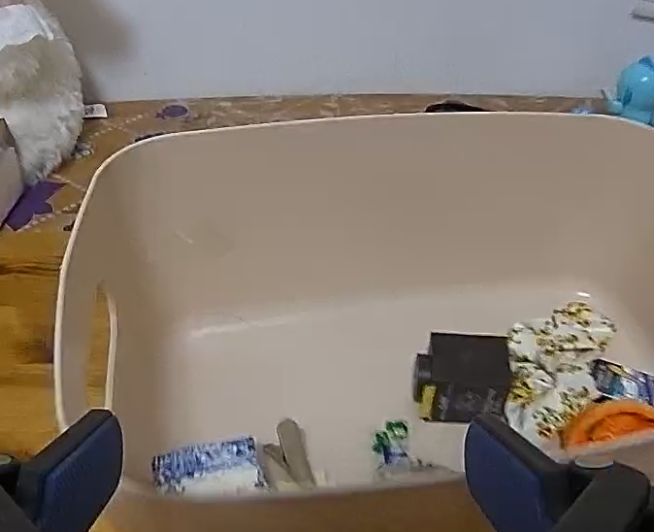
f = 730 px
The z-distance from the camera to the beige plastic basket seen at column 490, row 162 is thirty-six centimetres.
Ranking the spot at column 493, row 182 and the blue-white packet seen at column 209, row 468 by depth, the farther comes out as the spot at column 493, row 182.
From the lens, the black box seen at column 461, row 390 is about thirty-three centimetres away.
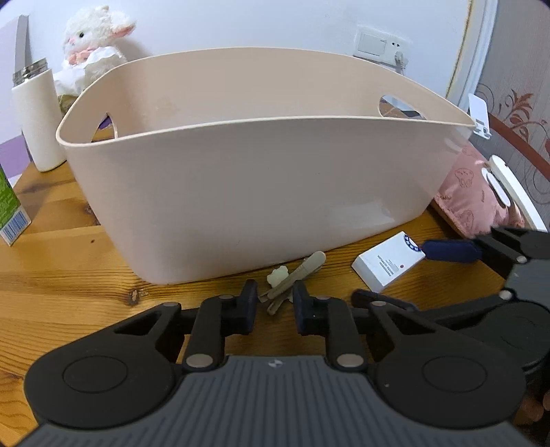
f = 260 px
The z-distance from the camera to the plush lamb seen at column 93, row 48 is twenty-seven centimetres.
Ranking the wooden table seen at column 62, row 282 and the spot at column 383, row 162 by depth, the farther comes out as the wooden table seen at column 62, row 282.
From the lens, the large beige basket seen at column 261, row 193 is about eleven centimetres away.
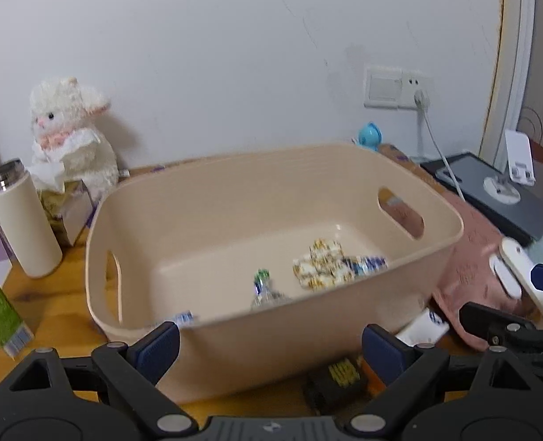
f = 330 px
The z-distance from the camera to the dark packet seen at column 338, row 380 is twenty-two centimetres.
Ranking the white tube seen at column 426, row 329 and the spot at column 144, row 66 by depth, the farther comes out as the spot at column 144, row 66.
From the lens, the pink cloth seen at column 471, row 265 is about twenty-eight centimetres away.
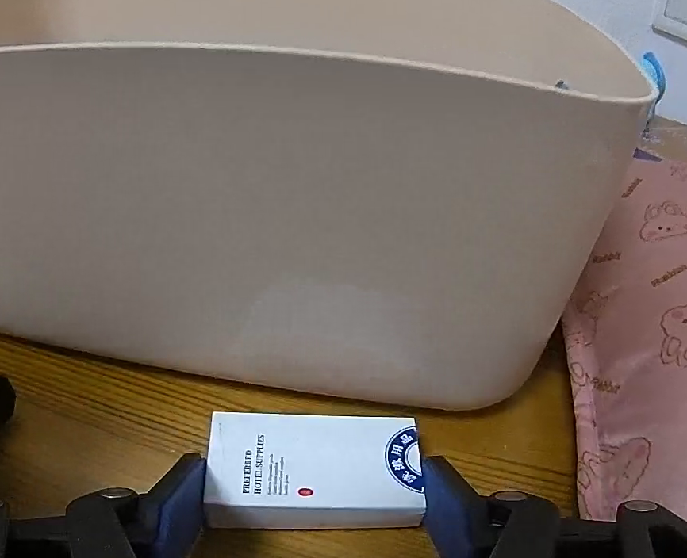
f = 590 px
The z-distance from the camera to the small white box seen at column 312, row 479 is fourteen centimetres.
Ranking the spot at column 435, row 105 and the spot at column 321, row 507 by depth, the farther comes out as the spot at column 321, row 507.
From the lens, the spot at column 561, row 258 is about fourteen centimetres away.
